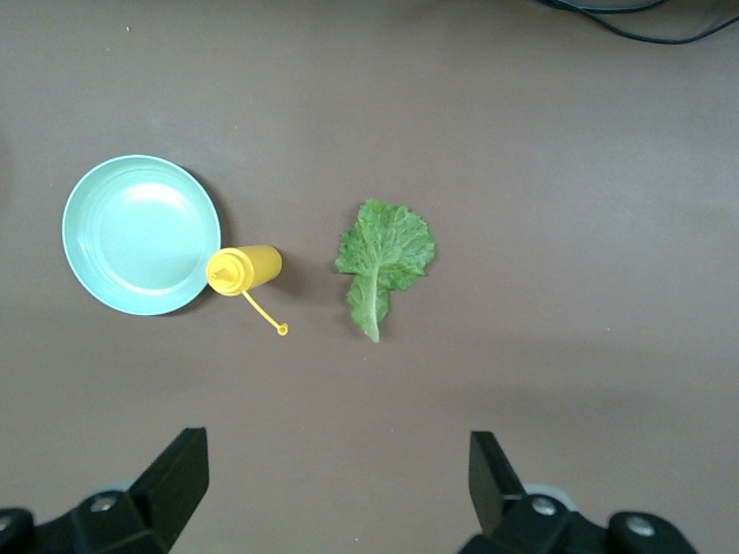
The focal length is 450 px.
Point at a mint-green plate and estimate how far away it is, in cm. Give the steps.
Location: (140, 224)
Edge pixels: (113, 307), (166, 160)
Size in the image = √((166 − 113)² + (307 − 160)²) = 156 px
Actual size ≈ 19.8 cm
Distance = focal length × actual size / size in the image = 450 × 19.8 / 156 = 57.1 cm
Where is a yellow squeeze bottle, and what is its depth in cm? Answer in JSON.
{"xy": [237, 270], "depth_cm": 42.4}
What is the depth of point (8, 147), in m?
0.565
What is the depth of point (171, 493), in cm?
12.2
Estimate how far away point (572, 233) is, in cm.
56.5
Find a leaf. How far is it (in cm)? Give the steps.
Location: (388, 248)
Edge pixels: (349, 303), (411, 213)
Size in the image = √((411 − 349)² + (303 − 213)²) = 109 px
Actual size ≈ 13.7 cm
Distance = focal length × actual size / size in the image = 450 × 13.7 / 109 = 56.6 cm
